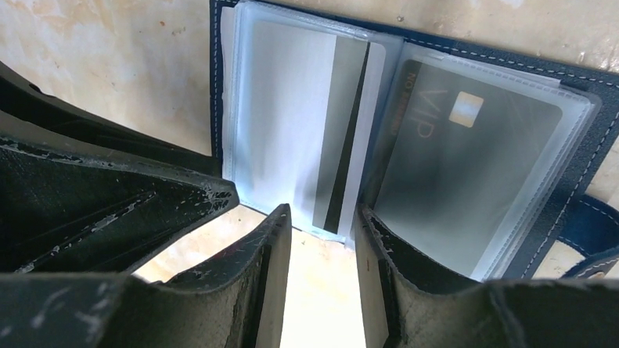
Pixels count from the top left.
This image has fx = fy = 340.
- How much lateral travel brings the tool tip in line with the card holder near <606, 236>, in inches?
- Right by 3.9 in.
